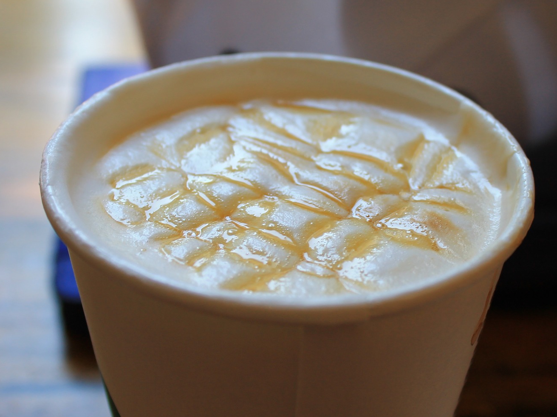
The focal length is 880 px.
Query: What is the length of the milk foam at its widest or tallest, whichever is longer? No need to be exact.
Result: About 3 inches.
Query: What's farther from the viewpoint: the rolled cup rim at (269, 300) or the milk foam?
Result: The milk foam.
